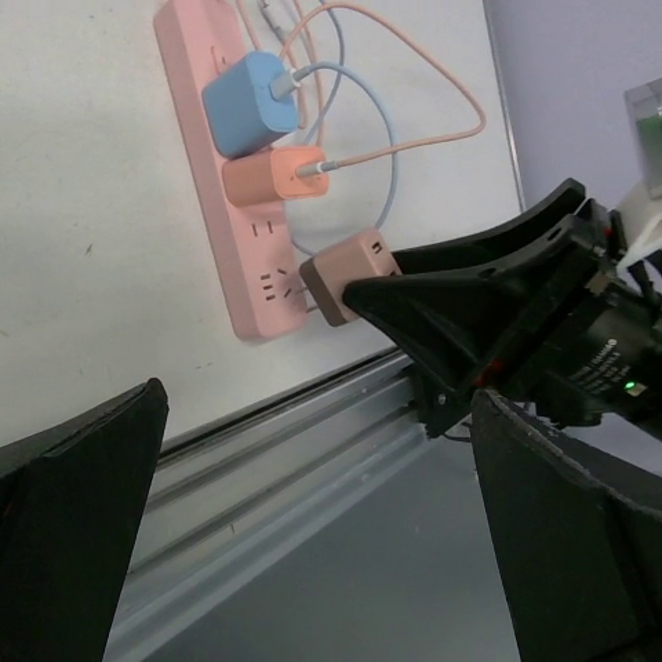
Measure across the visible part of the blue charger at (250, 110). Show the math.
Physical span ~ 4.3 cm
Edge pixels: (237, 63), (261, 147)
Span in the image = sqrt((261 - 237)**2 + (147 - 63)**2) = 87 px
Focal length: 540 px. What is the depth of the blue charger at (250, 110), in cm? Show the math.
Distance = focal length * physical span / span in the image = 540 * 4.3 / 87 = 26.7 cm
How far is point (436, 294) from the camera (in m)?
0.26
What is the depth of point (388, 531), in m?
0.43
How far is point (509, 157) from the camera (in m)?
0.66
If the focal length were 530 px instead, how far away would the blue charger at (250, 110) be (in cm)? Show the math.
Distance = focal length * physical span / span in the image = 530 * 4.3 / 87 = 26.2 cm
